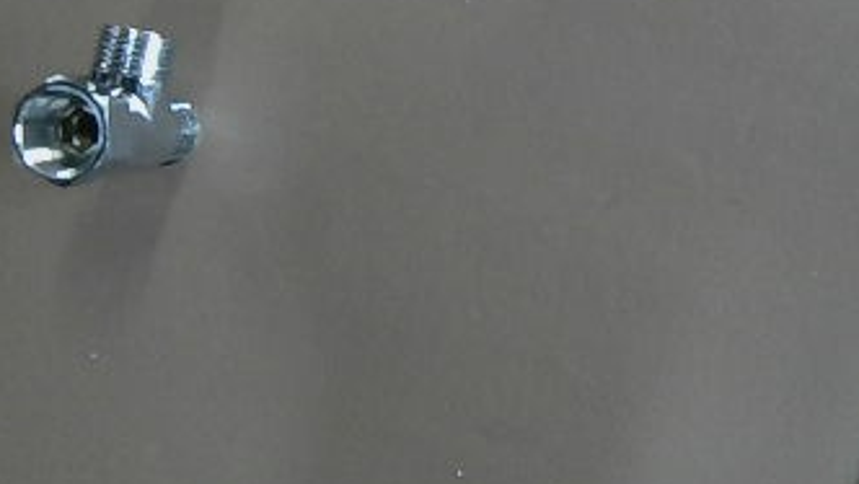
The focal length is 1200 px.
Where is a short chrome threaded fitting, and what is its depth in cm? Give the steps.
Position in the image: (107, 120)
Endpoints: (13, 121), (165, 89)
Apparent span = sqrt((165 - 13)^2 + (121 - 89)^2) = 155 px
Physical span ≈ 3.8 cm
Depth = focal length * physical span / apparent span = 1200 * 3.8 / 155 = 29.4 cm
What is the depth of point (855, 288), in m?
0.320
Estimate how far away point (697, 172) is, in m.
0.325
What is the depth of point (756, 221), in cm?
32.3
